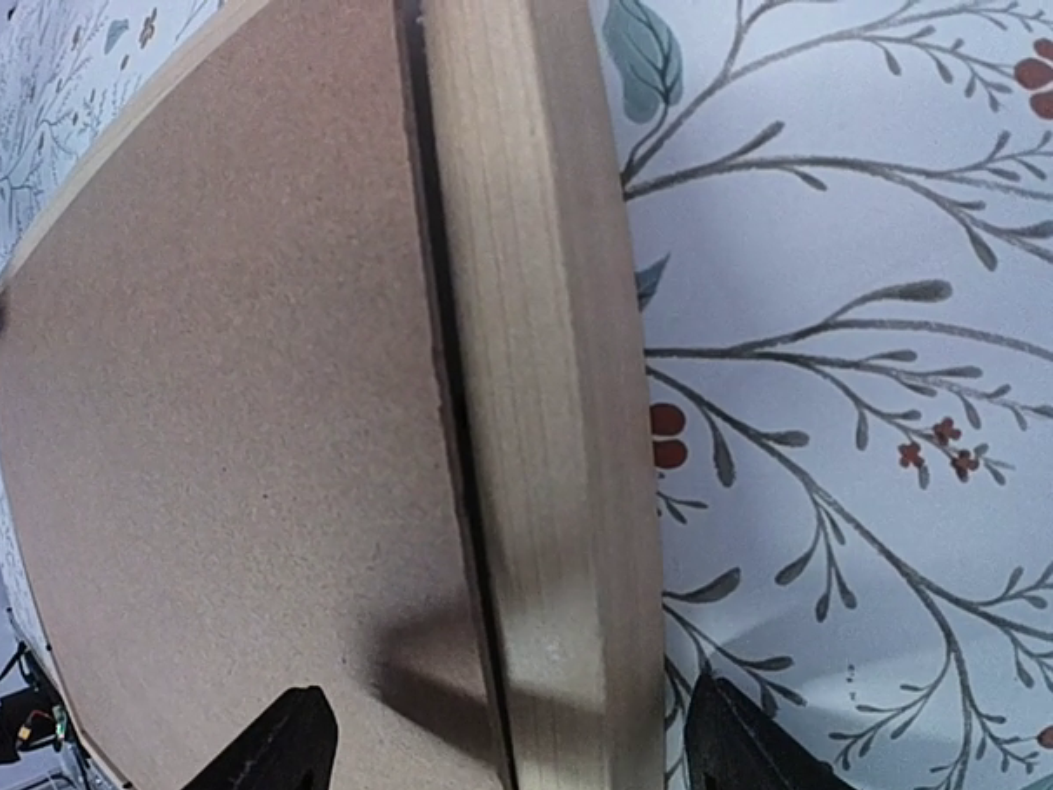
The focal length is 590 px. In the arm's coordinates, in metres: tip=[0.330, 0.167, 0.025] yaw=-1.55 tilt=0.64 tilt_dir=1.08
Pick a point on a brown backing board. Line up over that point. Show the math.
Brown backing board: at (214, 390)
Spot straight below the gripper: (507, 718)
Error right in the image ≈ -0.077 m
Error up in the image ≈ 0.055 m
Image right, in the arm's axes = (cos(yaw), sin(yaw)) = (cos(-1.55), sin(-1.55)) = (0.021, -1.000)
Image up, in the arm's axes = (-sin(yaw), cos(yaw)) = (1.000, 0.021)
Move = error right × image right + error up × image up = -0.077 × (0.021, -1.000) + 0.055 × (1.000, 0.021) = (0.053, 0.078) m
New position = tip + move = (0.330, 0.167) + (0.053, 0.078) = (0.383, 0.245) m
Length of the move = √(0.053² + 0.078²) = 0.094 m
Already lined up (within 0.02 m)? 0.094 ≥ 0.02, so no
